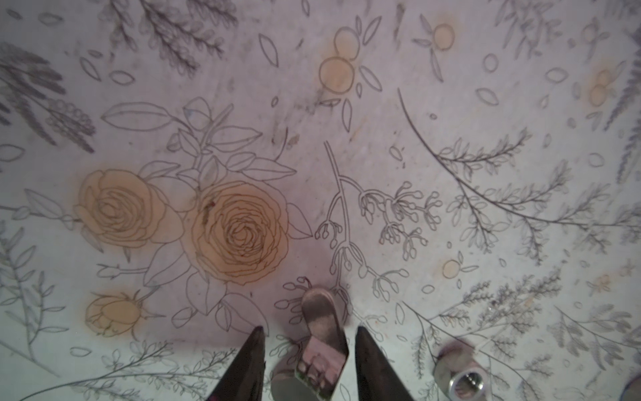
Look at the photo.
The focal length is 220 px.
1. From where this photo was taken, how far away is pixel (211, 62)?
75 millimeters
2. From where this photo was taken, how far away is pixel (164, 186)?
81 millimeters
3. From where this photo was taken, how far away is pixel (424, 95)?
87 millimeters
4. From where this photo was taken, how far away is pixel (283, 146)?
84 millimeters
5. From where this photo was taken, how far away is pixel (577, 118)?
99 millimeters
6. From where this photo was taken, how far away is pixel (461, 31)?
84 millimeters
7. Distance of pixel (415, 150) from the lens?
92 millimeters
